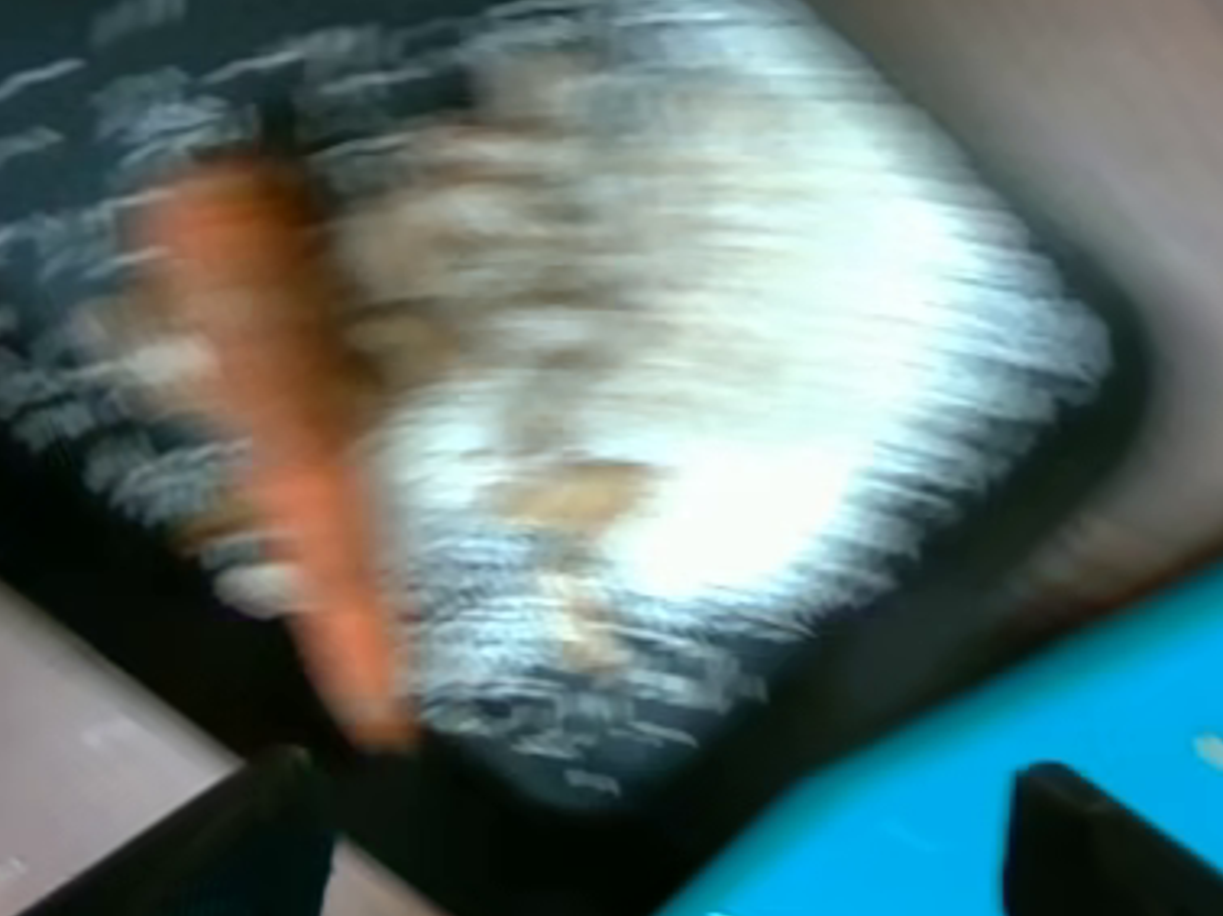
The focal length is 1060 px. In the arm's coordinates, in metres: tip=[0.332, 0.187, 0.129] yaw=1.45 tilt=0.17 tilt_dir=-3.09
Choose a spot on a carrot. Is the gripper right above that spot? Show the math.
Carrot: pixel (231, 218)
Where the gripper would land: (683, 416)
Gap right in the picture ≈ -0.079 m
Gap up in the picture ≈ 0.042 m
Picture right, in the arm's axes = (cos(yaw), sin(yaw)) = (cos(1.45), sin(1.45)) = (0.121, 0.993)
Picture up, in the arm's axes = (-sin(yaw), cos(yaw)) = (-0.993, 0.121)
Move = gap right · picture right + gap up · picture up = -0.079 · (0.121, 0.993) + 0.042 · (-0.993, 0.121) = (-0.051, -0.073) m
Target = tip + move = (0.332, 0.187) + (-0.051, -0.073) = (0.281, 0.114) m
Length of the move = √((-0.051)² + (-0.073)²) = 0.089 m
Lined up (within 0.02 m)? 0.089 ≥ 0.02, so no
